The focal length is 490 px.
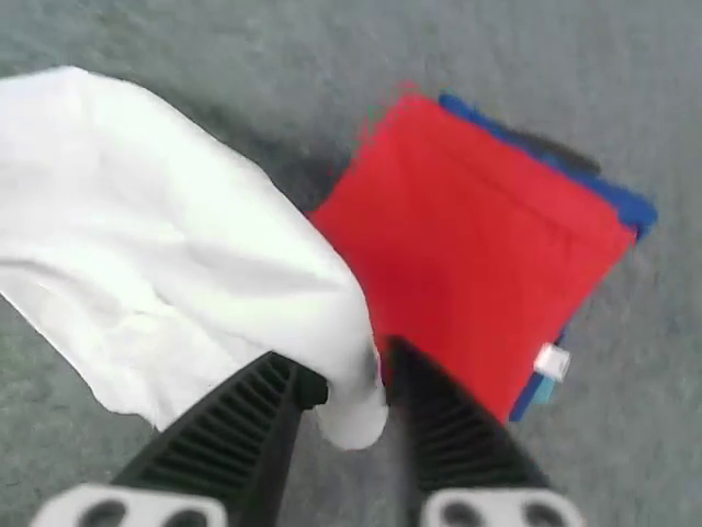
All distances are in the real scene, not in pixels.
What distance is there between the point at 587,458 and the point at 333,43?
34.3 centimetres

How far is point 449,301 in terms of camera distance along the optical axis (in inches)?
10.56

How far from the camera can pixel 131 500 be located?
0.073 m

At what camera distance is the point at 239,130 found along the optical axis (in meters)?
0.307

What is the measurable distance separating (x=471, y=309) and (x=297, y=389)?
17.0 centimetres

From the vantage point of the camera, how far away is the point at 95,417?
26.7 cm

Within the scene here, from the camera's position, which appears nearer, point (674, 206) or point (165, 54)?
point (165, 54)

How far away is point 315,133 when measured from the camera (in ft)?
1.056

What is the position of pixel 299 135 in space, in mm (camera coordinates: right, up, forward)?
(-40, 83, 319)

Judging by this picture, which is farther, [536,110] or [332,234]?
[536,110]

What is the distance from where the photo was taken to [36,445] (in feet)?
0.846

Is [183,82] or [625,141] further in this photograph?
[625,141]

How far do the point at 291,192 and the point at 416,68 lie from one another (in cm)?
13.0

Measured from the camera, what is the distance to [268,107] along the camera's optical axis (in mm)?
314

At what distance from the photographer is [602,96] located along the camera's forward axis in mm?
401

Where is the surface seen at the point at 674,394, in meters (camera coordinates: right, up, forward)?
(0.247, -0.103, 0.392)

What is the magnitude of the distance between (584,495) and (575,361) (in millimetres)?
95

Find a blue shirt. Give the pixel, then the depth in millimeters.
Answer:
(627, 204), 266 millimeters
